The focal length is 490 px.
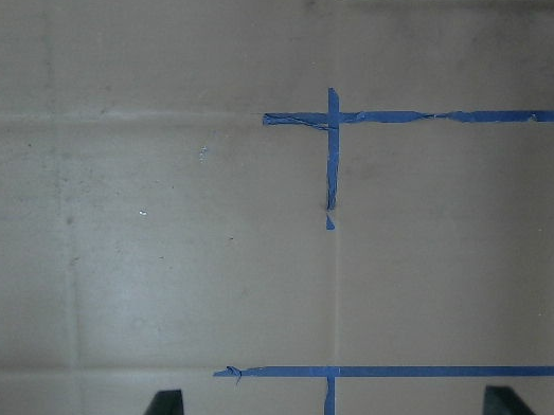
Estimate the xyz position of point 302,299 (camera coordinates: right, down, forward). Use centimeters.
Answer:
(2.4, 8.7, 46.4)

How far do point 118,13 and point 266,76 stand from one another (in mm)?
141

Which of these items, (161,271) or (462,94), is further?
(161,271)

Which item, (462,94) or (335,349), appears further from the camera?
(335,349)

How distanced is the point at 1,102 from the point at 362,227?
1.139 ft

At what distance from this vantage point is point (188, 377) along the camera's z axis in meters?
0.477

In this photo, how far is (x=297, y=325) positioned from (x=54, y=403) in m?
0.252

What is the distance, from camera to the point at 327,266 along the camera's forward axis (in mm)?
459

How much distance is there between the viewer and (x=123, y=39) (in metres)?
0.445

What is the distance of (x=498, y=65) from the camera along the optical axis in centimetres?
43.3

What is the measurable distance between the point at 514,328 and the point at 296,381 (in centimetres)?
21.4

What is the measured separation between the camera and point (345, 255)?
1.501 feet

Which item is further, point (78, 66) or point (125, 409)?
point (125, 409)

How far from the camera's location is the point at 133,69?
1.469 ft

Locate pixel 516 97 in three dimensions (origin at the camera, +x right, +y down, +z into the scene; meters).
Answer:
(0.214, -0.098, 0.435)

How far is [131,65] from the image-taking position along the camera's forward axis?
17.62 inches

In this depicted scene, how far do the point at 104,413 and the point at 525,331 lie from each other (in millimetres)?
416

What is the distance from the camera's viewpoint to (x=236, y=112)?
44.8 centimetres

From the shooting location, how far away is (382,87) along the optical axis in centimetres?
44.0

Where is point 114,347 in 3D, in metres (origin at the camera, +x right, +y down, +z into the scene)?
(-0.156, 0.136, 0.477)

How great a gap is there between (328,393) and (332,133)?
24.9 cm
